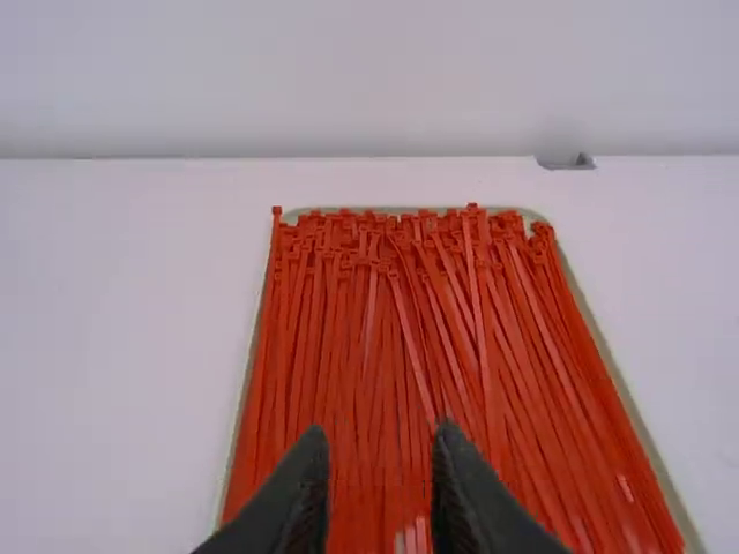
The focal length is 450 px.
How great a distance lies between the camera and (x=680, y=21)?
1.528ft

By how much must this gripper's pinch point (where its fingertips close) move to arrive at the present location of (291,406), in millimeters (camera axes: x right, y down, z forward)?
(-57, 46, 194)

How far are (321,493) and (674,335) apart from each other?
14.34 inches

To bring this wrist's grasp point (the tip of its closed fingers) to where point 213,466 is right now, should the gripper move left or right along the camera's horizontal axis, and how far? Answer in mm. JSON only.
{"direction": "left", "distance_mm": 100}

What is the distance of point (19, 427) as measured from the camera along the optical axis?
28.4 cm

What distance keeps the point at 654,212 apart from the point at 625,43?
0.610 feet

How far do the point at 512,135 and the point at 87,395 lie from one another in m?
0.50

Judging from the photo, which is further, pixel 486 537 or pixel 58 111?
pixel 58 111

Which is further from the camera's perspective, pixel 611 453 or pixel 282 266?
pixel 282 266

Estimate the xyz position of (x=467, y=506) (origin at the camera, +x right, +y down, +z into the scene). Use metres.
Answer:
(0.012, 0.031, 0.061)

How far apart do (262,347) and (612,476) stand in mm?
238

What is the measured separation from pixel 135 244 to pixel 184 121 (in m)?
0.18

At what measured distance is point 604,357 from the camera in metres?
0.33

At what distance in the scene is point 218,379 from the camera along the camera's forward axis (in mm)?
313

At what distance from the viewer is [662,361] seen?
333 millimetres

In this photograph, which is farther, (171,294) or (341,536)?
(171,294)

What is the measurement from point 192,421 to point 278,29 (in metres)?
0.39

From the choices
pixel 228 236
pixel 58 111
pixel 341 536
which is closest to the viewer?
pixel 341 536

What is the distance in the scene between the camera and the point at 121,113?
0.51 meters

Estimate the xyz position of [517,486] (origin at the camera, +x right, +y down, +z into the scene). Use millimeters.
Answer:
(80, 119, 260)

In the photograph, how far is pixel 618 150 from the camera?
0.57 metres

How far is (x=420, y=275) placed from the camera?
0.37 metres

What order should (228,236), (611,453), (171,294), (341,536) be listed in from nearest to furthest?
(341,536) → (611,453) → (171,294) → (228,236)

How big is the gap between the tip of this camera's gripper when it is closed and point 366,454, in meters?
0.19

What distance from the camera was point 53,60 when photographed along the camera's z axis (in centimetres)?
46.5

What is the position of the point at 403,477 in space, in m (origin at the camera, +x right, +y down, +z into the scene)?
(0.014, 0.115, 0.263)

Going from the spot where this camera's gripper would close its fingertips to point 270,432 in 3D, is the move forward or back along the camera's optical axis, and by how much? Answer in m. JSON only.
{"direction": "forward", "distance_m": 0.185}
